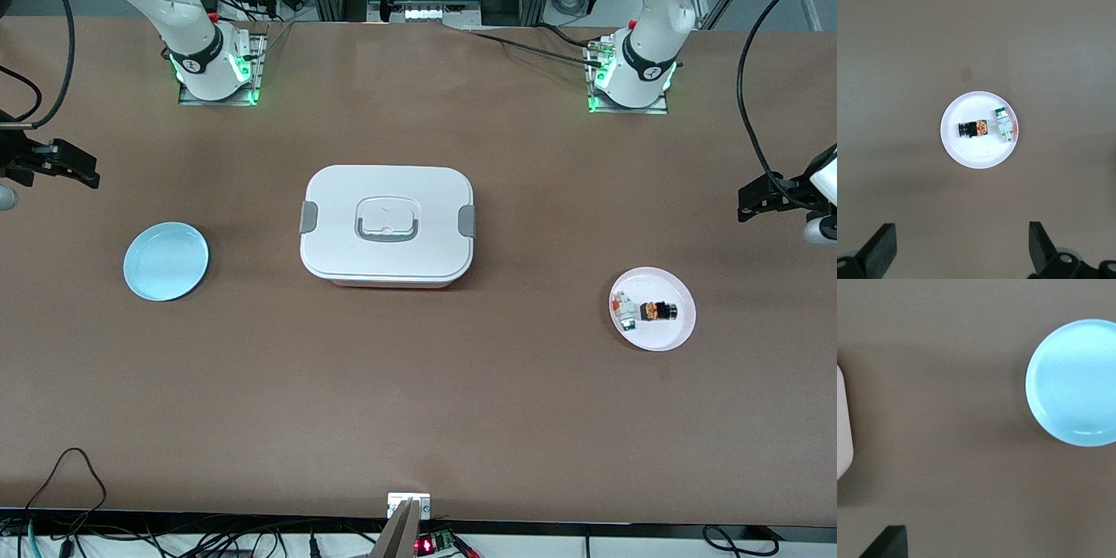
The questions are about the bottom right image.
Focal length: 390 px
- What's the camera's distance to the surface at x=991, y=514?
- 25.1 inches
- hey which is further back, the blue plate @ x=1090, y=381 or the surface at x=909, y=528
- the surface at x=909, y=528
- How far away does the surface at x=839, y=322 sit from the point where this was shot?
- 22.8 inches
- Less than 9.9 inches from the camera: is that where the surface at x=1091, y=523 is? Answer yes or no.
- no
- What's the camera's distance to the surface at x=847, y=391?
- 24.1 inches
